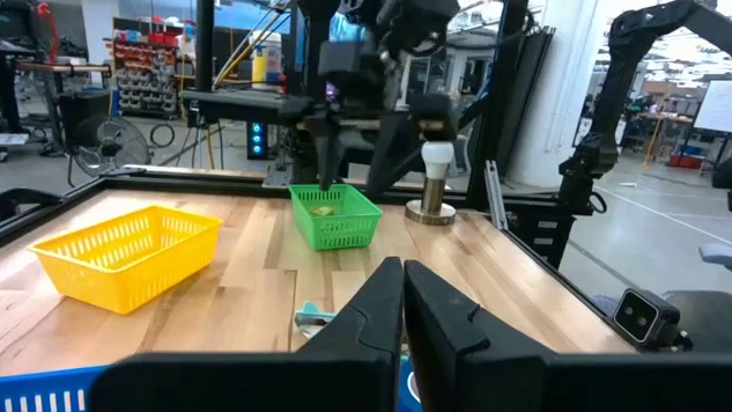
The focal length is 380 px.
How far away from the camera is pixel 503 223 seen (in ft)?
2.38

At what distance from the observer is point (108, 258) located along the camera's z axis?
17.44 inches

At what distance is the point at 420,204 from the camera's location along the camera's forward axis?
755mm

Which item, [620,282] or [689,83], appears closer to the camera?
[620,282]

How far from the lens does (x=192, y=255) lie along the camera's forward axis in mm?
440

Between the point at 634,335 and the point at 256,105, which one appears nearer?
the point at 634,335

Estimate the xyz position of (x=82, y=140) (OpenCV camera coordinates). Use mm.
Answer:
(-2469, -570, 3254)

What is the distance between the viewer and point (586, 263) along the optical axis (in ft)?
7.91

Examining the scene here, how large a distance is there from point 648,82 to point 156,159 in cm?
517.9

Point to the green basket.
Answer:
[333, 214]

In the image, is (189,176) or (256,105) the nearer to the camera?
(189,176)

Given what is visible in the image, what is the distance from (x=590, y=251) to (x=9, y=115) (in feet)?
16.52

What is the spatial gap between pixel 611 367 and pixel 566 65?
397.2cm

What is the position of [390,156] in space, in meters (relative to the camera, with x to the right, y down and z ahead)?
(0.023, -0.047, 0.362)

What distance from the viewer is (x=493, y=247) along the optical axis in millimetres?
633

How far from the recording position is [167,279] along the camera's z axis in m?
0.41

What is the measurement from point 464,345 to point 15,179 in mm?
3955

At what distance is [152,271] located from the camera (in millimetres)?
383
